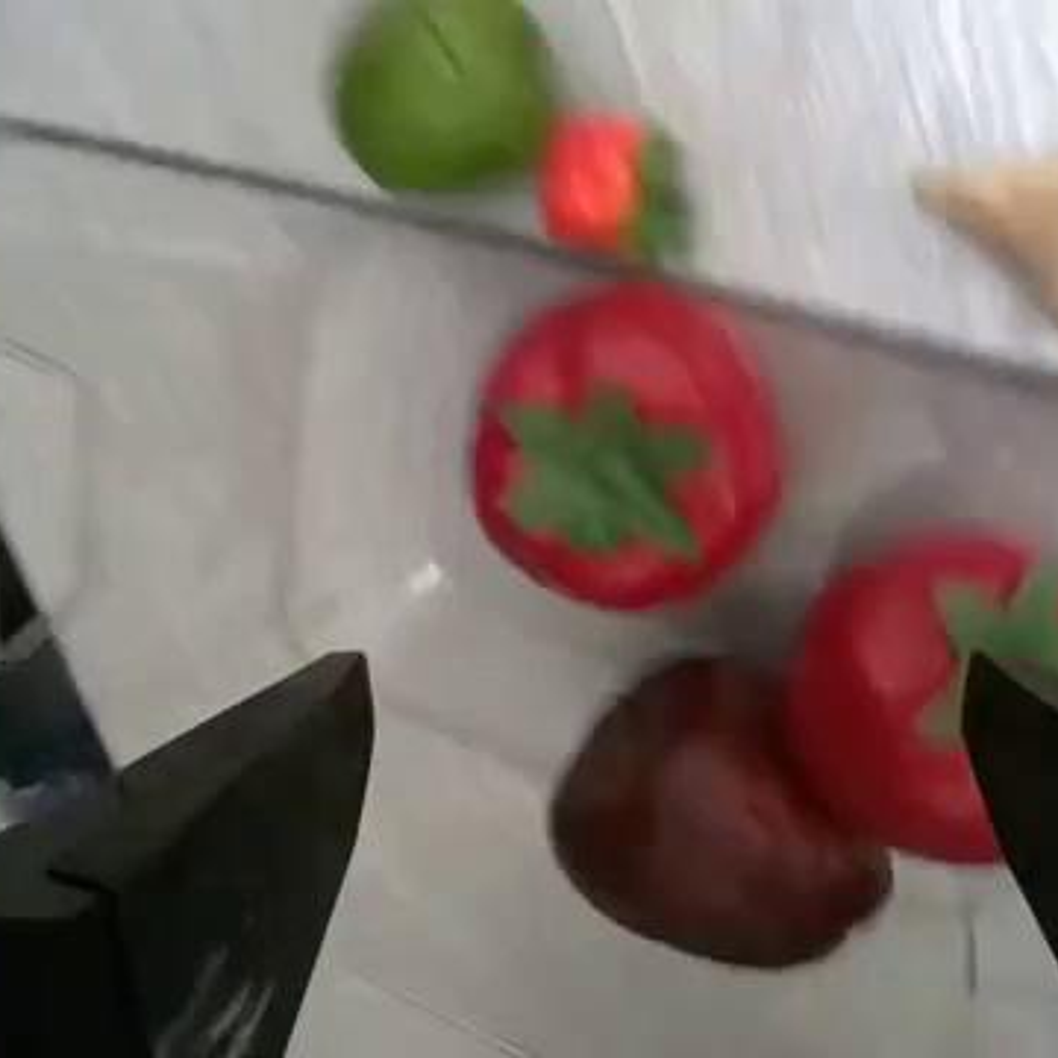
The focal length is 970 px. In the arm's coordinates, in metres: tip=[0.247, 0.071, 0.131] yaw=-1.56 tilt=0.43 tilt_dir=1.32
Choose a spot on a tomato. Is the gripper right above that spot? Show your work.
Tomato: at (683, 486)
Spot straight below the gripper: (859, 489)
Gap right in the image ≈ -0.022 m
Gap up in the image ≈ 0.011 m
Image right, in the arm's axes = (cos(yaw), sin(yaw)) = (cos(-1.56), sin(-1.56)) = (0.011, -1.000)
Image up, in the arm's axes = (-sin(yaw), cos(yaw)) = (1.000, 0.011)
Move = gap right * image right + gap up * image up = -0.022 * (0.011, -1.000) + 0.011 * (1.000, 0.011) = (0.011, 0.022) m
New position = tip + move = (0.247, 0.071) + (0.011, 0.022) = (0.258, 0.093) m
Distance to move = sqrt(0.011^2 + 0.022^2) = 0.025 m
Lined up (within 0.02 m)? 0.025 >= 0.02, so no
